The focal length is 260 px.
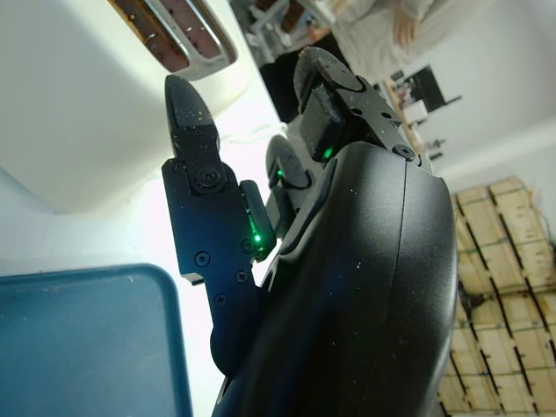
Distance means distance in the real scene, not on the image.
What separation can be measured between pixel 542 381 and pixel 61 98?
3.464m

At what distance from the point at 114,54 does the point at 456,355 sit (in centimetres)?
336.2

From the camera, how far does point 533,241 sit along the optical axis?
2486 mm

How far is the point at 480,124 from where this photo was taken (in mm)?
2968

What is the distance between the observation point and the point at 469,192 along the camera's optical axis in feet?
9.391

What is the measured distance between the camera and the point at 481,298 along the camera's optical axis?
2.604 meters

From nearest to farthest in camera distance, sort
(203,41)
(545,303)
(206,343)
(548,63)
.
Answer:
(203,41) → (206,343) → (545,303) → (548,63)

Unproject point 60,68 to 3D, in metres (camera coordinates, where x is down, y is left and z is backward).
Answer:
(-0.067, 0.104, -0.118)

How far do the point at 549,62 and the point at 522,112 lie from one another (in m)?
0.552

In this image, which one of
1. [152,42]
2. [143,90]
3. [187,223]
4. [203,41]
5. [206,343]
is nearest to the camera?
[187,223]

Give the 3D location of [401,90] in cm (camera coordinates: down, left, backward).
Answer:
(-149.1, -156.6, -336.9)

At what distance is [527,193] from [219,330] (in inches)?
137.20

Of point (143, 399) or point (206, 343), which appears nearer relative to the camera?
point (143, 399)

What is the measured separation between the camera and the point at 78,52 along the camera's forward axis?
0.112 meters

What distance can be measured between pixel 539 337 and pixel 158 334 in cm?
323.8

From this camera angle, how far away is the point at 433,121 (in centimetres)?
323.8

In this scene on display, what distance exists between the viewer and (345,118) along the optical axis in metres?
0.095

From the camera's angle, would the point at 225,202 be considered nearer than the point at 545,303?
Yes

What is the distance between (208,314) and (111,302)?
0.097m

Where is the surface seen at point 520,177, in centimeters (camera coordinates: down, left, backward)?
(-30.8, -242.0, -268.2)

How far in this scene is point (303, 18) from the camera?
9.128 feet

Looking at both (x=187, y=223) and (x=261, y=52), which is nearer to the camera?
(x=187, y=223)

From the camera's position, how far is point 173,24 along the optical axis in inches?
6.29
